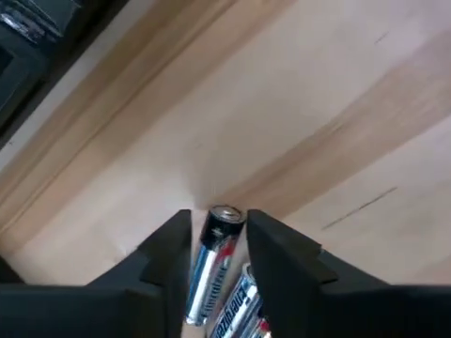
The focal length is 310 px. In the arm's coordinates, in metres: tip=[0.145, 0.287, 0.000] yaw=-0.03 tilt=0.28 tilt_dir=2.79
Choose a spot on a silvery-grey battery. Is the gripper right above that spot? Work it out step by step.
Silvery-grey battery: pixel (215, 253)
Going straight down, the gripper lands at: (225, 221)
Gap right in the picture ~ -0.003 m
Gap up in the picture ~ -0.012 m
Picture right, in the arm's axes = (cos(yaw), sin(yaw)) = (cos(-0.03), sin(-0.03)) = (1.000, -0.030)
Picture up, in the arm's axes = (-sin(yaw), cos(yaw)) = (0.030, 1.000)
Move = gap right * picture right + gap up * picture up = -0.003 * (1.000, -0.030) + (-0.012) * (0.030, 1.000) = (-0.003, -0.012) m
Goal = tip + move = (0.145, 0.287) + (-0.003, -0.012) = (0.142, 0.275) m
Distance to move = sqrt((-0.003)**2 + (-0.012)**2) = 0.012 m
Lined up (within 0.02 m)? 0.012 < 0.02, so yes
